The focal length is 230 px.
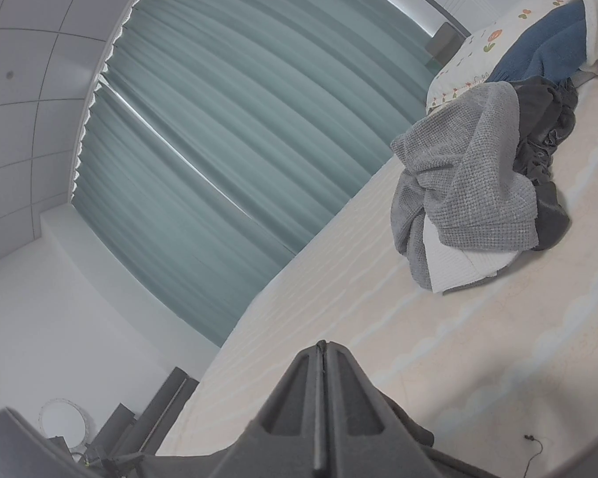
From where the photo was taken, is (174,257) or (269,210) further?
(174,257)

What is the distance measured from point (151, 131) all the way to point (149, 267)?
132.6 centimetres

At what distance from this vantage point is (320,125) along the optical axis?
4.367ft

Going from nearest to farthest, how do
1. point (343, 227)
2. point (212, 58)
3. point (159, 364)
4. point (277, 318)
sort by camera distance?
1. point (277, 318)
2. point (343, 227)
3. point (212, 58)
4. point (159, 364)

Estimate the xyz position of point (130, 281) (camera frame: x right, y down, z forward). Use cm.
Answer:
(-190.7, 49.0, 224.3)

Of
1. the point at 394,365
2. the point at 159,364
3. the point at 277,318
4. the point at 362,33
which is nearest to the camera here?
the point at 394,365

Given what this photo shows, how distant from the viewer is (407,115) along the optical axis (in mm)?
1196

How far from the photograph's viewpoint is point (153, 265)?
2109mm

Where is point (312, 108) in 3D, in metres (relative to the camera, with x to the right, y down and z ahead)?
(0.073, -0.811, 1.299)

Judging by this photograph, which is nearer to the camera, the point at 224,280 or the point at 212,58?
the point at 212,58

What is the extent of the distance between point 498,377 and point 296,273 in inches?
34.71

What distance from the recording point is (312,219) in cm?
159.0

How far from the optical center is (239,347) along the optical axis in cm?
86.5

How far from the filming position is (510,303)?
13.5cm

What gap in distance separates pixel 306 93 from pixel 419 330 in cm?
145.9

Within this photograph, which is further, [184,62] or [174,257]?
[174,257]

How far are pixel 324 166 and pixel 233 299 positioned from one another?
1431mm

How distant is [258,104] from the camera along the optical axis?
134.2 centimetres

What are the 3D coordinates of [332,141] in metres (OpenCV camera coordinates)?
(0.209, -0.614, 1.353)

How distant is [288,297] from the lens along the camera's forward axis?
2.565 feet

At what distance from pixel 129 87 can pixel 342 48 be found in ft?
5.587

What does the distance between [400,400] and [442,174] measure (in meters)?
0.216

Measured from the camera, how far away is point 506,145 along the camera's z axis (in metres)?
0.156
